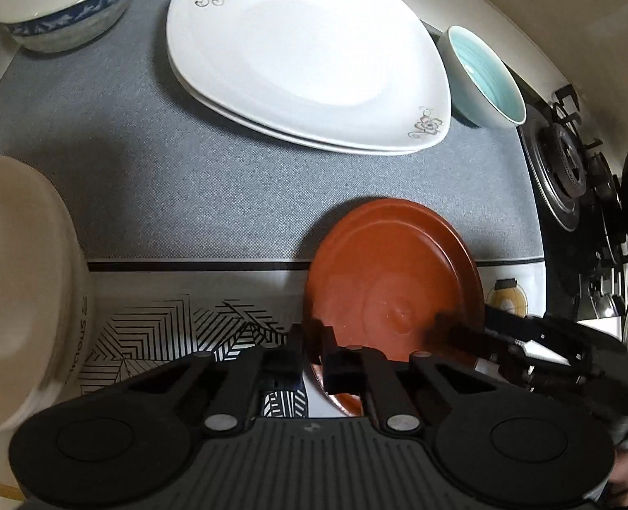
Q: Which is closer to the camera if you compare the spot at 529,433 and the spot at 193,320? Tell me briefly.
A: The spot at 529,433 is nearer.
Q: I want to know how far the spot at 274,192 is from the camera. Use inches. No need to be exact. Tell me briefly.
A: 7 inches.
Q: I want to know how far the spot at 356,221 is from the camera. Use inches. No need to be exact. Tell me briefly.
A: Estimated at 7 inches.
